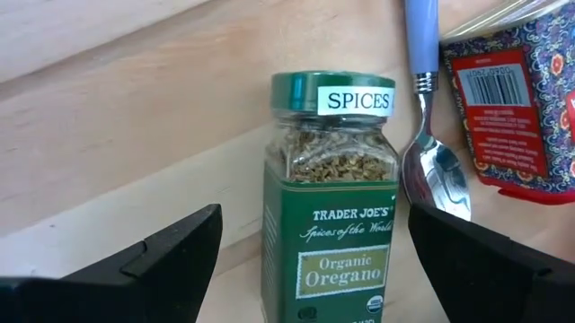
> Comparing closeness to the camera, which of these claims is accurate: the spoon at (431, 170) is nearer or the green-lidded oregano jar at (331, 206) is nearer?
The green-lidded oregano jar is nearer
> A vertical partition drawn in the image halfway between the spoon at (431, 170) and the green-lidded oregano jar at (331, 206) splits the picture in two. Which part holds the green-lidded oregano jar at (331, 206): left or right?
Left
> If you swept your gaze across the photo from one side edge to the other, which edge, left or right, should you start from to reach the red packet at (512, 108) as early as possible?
Right
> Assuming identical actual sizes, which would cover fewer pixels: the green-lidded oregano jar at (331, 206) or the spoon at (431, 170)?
The spoon
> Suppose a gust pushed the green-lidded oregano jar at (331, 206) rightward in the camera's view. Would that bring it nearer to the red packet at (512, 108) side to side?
Yes
